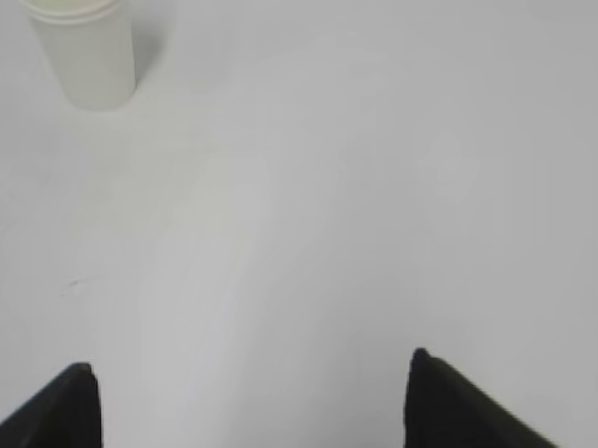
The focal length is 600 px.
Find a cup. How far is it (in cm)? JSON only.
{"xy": [84, 36], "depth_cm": 36.5}
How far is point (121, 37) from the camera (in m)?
0.381
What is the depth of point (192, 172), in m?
0.404
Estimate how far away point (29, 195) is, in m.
0.392
